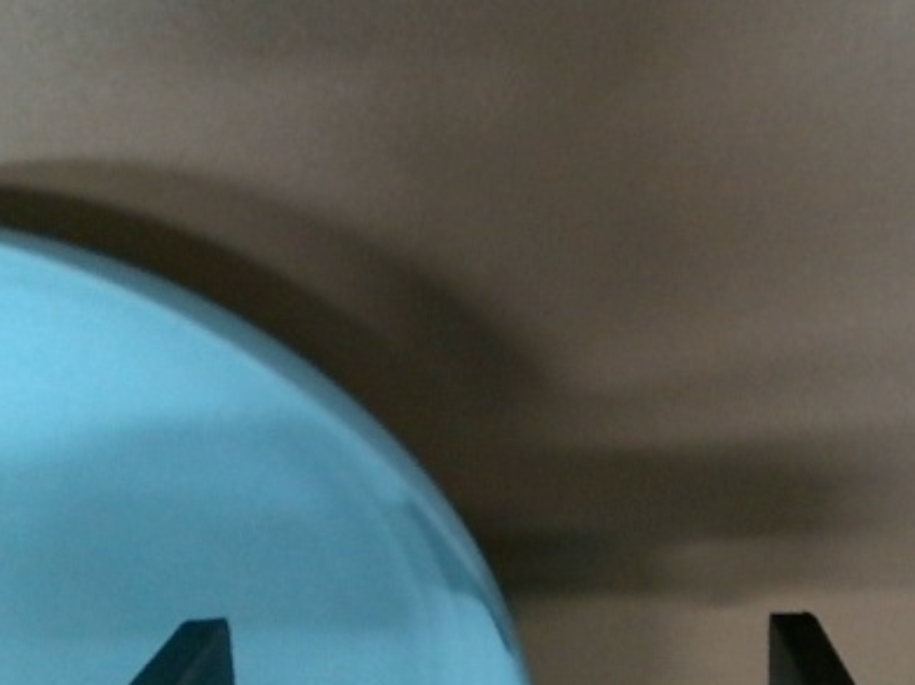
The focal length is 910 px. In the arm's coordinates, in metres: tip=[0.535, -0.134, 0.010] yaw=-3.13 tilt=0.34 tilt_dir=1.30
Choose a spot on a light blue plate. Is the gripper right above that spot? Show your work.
Light blue plate: at (66, 463)
Going straight down, the gripper lands at: (506, 618)
Error right in the picture: about -0.085 m
Error up in the picture: about 0.022 m
Picture right, in the arm's axes = (cos(yaw), sin(yaw)) = (cos(-3.13), sin(-3.13)) = (-1.000, -0.012)
Picture up, in the arm's axes = (-sin(yaw), cos(yaw)) = (0.012, -1.000)
Move = error right * picture right + error up * picture up = -0.085 * (-1.000, -0.012) + 0.022 * (0.012, -1.000) = (0.085, -0.021) m
New position = tip + move = (0.535, -0.134) + (0.085, -0.021) = (0.620, -0.155) m
Distance to move = sqrt(0.085^2 + (-0.021)^2) = 0.088 m
Lined up (within 0.02 m)? 0.088 >= 0.02, so no
